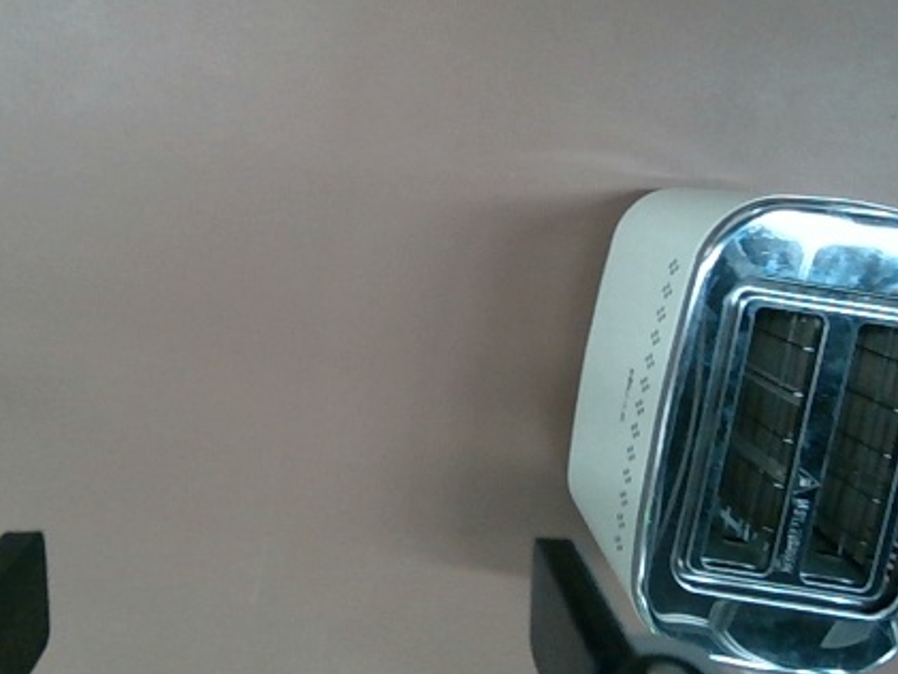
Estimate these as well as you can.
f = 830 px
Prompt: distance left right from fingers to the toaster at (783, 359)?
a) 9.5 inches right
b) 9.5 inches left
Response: a

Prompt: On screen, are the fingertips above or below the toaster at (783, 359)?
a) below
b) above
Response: a

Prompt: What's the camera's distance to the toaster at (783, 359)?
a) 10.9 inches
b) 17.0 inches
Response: b

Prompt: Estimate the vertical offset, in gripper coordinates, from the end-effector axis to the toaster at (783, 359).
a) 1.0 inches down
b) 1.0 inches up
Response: a

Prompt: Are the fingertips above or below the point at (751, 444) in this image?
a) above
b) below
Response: b

